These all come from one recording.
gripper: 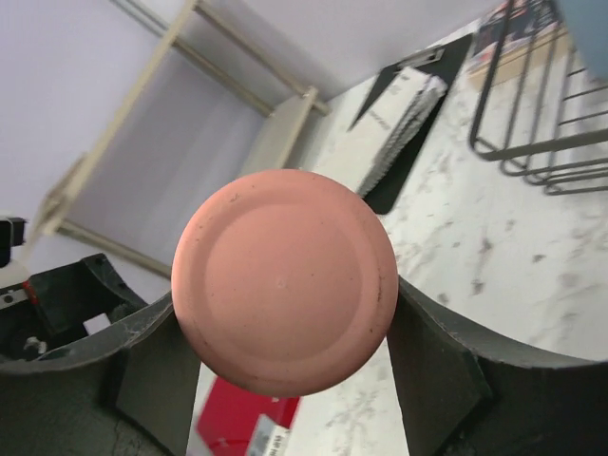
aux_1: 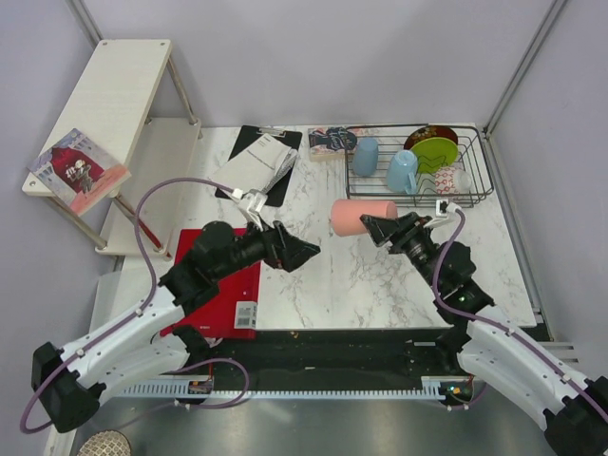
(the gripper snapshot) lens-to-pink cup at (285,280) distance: 96 millimetres
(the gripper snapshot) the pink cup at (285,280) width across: 59 millimetres
